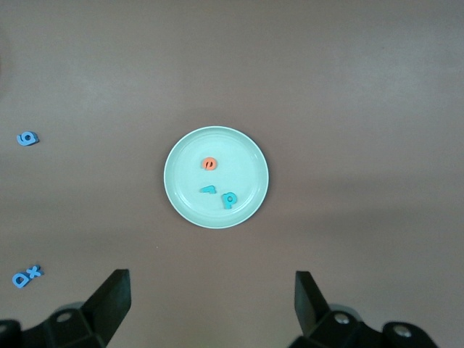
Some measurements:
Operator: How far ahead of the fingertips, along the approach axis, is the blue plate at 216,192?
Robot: Around 396 mm.
